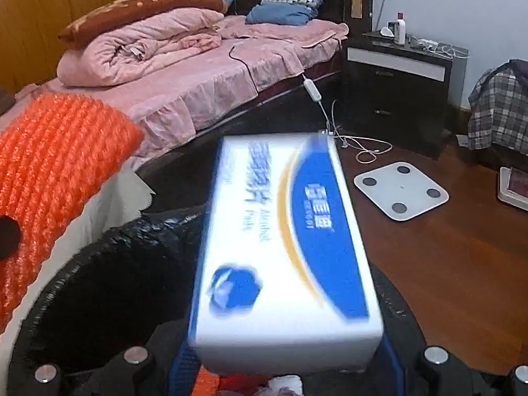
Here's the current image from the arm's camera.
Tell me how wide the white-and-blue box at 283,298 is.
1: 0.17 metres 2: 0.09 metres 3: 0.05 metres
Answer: 3
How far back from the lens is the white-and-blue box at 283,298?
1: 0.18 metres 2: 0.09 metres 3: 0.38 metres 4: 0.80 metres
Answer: 2
